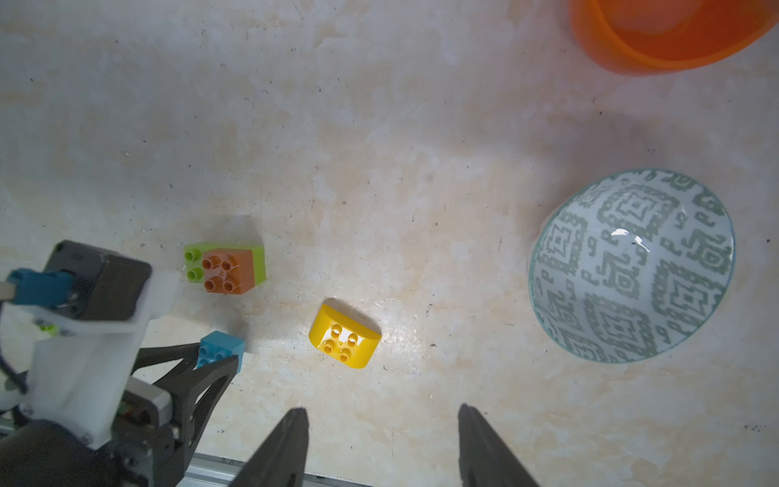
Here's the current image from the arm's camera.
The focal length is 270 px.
The move that takes the tool tip to the orange bowl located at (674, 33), in its own frame, is 7.4 inches to the right, 5.1 inches up and 6.2 inches forward.
To bring the tool in line with the yellow brick, nudge it left.
The yellow brick sits 9.4 inches from the camera.
